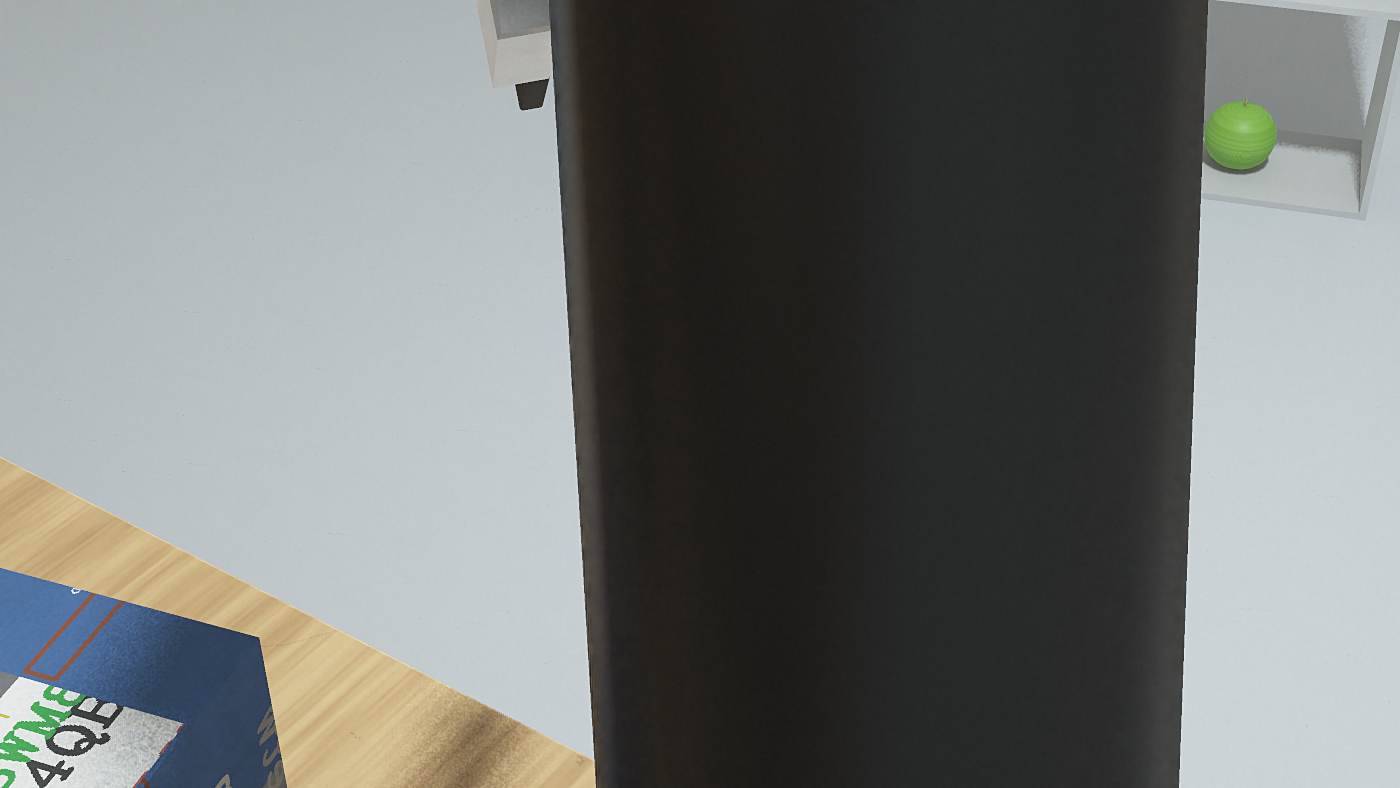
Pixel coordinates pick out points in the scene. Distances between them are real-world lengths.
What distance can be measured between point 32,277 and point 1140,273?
2.000 metres

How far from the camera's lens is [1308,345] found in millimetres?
1963

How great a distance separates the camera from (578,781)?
0.587 metres

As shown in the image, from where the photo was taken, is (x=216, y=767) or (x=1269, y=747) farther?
(x=1269, y=747)

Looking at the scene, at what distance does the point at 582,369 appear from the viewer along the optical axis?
0.749ft

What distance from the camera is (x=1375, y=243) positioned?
2106 millimetres

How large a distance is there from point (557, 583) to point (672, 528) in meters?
1.494

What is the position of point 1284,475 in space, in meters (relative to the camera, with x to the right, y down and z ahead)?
(0.517, 0.072, 1.806)

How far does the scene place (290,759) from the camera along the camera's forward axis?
59.4cm

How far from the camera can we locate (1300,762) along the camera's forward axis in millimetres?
1535

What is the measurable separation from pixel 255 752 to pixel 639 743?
0.648 feet

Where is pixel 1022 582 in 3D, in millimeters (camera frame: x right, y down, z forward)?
(33, 19, 209)

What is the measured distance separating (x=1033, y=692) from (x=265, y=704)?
0.230 m

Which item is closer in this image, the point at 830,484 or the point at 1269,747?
the point at 830,484

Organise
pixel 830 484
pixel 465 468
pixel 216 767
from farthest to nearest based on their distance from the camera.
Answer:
1. pixel 465 468
2. pixel 216 767
3. pixel 830 484

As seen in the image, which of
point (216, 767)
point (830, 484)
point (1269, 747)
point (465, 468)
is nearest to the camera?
point (830, 484)

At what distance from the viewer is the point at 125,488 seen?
1.800 meters

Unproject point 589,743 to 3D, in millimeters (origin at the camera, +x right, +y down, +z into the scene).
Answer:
(-84, 266, 1554)

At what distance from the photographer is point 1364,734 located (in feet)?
5.109

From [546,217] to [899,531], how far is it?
77.50 inches

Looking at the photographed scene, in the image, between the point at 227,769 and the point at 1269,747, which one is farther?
the point at 1269,747

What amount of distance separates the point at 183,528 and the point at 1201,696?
86.0 centimetres

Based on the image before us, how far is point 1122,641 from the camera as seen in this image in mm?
218
